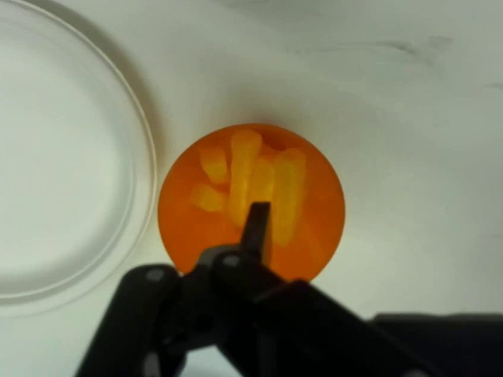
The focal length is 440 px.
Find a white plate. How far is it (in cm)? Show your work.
Pixel: (8, 144)
Endpoints: (36, 6), (36, 312)
Apparent size = 312 - 6 = 306 px
Real size: about 17.1 cm
Distance from the camera = focal length * real size / apparent size = 440 * 17.1 / 306 = 24.6 cm
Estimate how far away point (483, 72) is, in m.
0.261
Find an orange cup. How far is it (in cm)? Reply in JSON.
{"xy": [323, 204], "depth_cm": 20.5}
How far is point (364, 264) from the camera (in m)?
0.283
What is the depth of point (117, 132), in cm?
24.5
